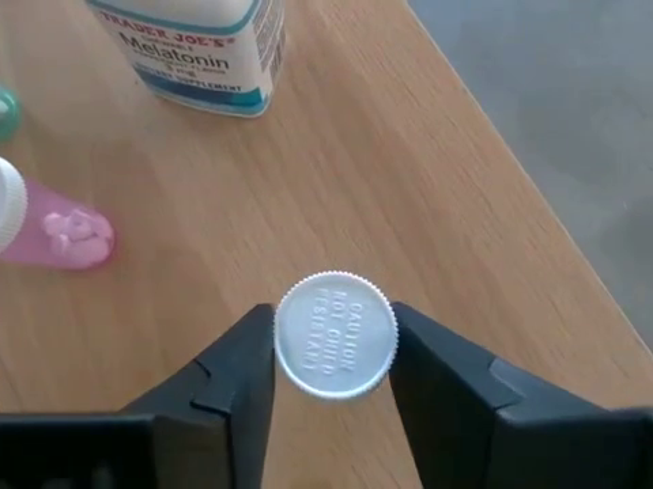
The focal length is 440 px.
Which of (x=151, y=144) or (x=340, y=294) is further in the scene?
(x=151, y=144)

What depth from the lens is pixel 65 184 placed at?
153 mm

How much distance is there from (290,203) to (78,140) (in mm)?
82

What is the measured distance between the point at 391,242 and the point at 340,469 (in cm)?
7.9

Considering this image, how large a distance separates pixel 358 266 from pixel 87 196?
0.331 ft

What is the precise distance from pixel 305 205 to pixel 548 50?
1.202 metres

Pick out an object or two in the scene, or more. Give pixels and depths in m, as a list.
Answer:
- large white labelled bottle [197, 49]: 0.118 m
- shelf [436, 177]: 0.162 m

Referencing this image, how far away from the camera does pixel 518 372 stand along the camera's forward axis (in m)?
0.074

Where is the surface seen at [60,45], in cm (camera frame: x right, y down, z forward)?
(-10.1, -7.6, 15.9)

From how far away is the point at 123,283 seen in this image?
150 millimetres

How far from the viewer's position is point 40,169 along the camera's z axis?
153 millimetres

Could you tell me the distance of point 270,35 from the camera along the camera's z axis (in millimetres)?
136

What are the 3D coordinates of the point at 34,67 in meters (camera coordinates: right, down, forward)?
(-0.111, -0.067, 0.157)

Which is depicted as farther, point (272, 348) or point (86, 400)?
point (86, 400)

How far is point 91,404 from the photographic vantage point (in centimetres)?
14.5

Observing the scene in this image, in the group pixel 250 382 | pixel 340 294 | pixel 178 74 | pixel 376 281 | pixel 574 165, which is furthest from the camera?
pixel 574 165

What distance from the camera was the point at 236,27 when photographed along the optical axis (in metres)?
0.111

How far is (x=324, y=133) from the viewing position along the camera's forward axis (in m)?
0.161
